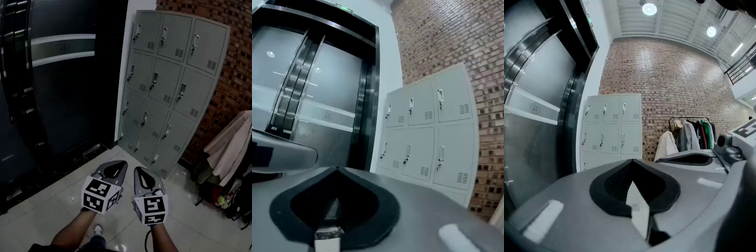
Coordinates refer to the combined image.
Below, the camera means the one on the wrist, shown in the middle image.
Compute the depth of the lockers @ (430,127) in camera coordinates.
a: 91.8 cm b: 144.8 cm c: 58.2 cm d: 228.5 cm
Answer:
a
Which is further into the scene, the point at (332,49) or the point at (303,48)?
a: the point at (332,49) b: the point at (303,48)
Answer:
a
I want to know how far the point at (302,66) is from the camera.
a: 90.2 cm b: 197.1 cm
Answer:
a
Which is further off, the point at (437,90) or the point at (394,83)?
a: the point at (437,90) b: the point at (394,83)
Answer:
b
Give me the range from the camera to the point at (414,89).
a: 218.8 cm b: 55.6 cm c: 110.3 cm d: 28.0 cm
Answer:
c
